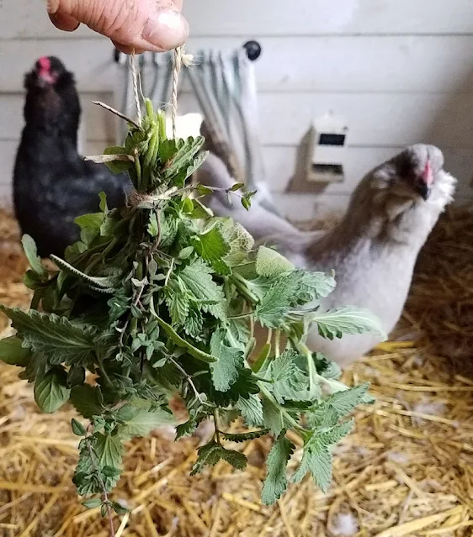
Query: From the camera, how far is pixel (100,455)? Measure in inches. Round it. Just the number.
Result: 28
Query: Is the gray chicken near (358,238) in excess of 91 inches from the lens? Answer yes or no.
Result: No
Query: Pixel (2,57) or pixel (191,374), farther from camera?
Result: pixel (2,57)
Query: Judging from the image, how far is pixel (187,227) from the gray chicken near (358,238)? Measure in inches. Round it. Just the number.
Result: 13
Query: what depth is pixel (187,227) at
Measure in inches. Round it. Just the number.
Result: 27
